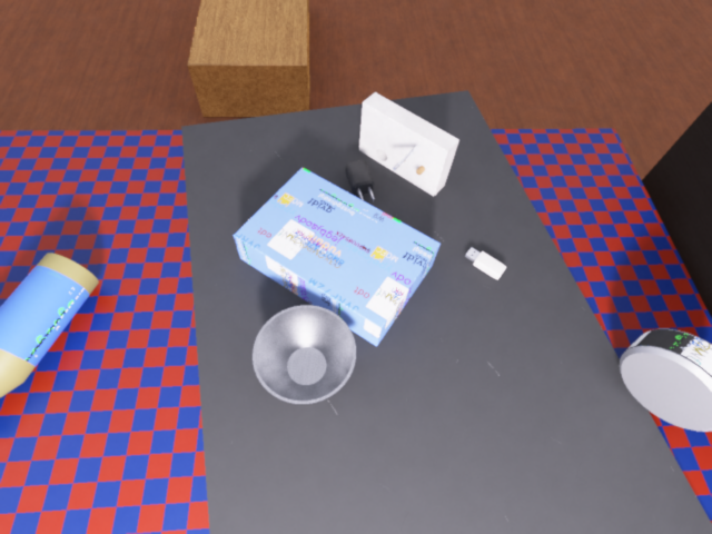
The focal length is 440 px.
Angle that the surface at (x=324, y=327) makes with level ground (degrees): 57
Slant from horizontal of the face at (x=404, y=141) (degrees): 90
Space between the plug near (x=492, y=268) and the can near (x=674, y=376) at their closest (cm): 13.1
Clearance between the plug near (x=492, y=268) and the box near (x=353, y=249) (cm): 3.9
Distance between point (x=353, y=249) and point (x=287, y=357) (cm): 11.9
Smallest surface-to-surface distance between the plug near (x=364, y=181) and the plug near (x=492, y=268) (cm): 12.0
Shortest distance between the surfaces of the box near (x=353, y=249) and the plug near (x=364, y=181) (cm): 2.1
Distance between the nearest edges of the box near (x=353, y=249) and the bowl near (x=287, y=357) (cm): 1.1
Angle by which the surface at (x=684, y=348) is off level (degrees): 28
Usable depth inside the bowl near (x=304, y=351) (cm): 3.7
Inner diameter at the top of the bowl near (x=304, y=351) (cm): 8.3
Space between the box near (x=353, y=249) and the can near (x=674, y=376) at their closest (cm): 19.0
